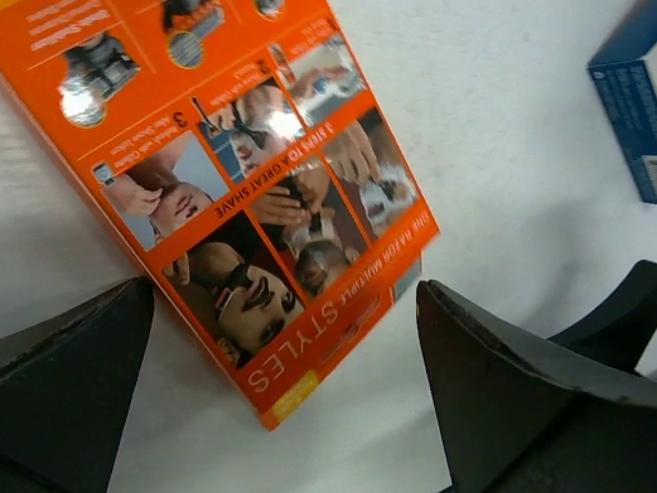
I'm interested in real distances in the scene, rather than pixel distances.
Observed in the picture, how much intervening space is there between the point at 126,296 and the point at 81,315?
1.9 centimetres

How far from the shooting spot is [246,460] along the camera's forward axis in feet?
0.596

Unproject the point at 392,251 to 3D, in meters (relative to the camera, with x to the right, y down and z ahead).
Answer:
(0.023, 0.002, 0.183)

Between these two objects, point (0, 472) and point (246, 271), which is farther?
point (246, 271)

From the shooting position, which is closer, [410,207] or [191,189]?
[191,189]

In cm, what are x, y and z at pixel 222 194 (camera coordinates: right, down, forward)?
(-3.1, -1.5, 14.3)

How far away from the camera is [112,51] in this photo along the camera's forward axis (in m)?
0.122

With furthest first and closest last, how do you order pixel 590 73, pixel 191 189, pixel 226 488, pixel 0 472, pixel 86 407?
pixel 590 73 > pixel 226 488 > pixel 191 189 > pixel 86 407 > pixel 0 472

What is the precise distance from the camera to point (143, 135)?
128 mm

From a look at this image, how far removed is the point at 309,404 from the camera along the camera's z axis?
0.196 meters

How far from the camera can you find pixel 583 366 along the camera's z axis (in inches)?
3.41

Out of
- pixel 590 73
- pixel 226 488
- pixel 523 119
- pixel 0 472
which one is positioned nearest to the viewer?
pixel 0 472

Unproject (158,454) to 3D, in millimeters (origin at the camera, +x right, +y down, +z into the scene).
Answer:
(-56, 69, 162)

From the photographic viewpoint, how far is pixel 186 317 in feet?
0.459

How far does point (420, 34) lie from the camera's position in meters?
0.219

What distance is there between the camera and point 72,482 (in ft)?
0.319

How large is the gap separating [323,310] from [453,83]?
0.133m

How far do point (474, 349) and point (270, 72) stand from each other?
0.099 metres

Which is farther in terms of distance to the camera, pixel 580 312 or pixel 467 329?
pixel 580 312

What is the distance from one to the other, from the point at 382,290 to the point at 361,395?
56 mm

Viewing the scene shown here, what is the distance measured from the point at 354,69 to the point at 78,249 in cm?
10.6

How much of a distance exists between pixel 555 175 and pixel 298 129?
18.9 centimetres

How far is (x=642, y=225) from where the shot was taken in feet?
1.140
